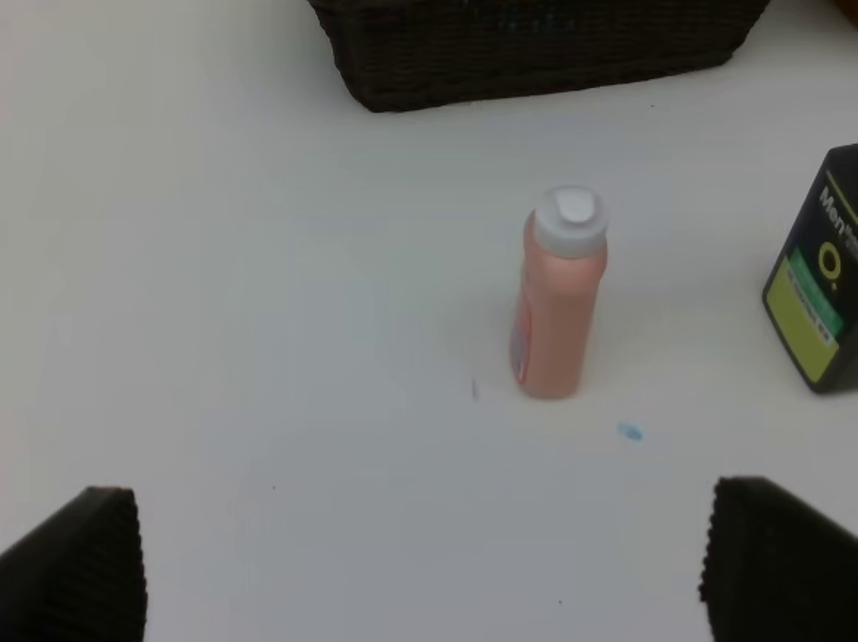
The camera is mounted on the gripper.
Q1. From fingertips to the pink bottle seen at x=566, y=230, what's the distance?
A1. I estimate 0.233 meters.

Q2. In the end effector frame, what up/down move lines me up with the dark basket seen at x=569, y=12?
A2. 0.024 meters up relative to the gripper axis.

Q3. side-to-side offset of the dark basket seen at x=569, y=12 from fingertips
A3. Should be 0.098 meters to the right.

